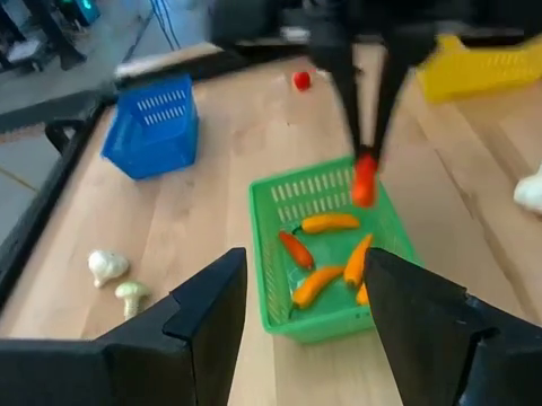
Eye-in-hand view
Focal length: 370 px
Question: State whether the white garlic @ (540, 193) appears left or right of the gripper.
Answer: right

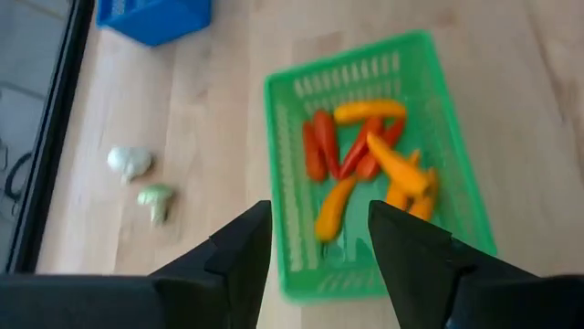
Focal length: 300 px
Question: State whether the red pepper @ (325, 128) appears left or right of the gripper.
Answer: right

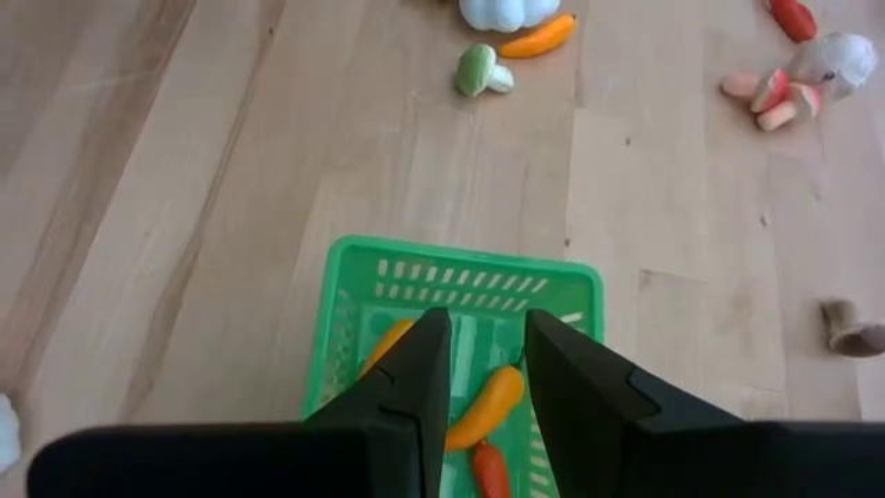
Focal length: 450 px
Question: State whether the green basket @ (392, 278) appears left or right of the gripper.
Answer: left

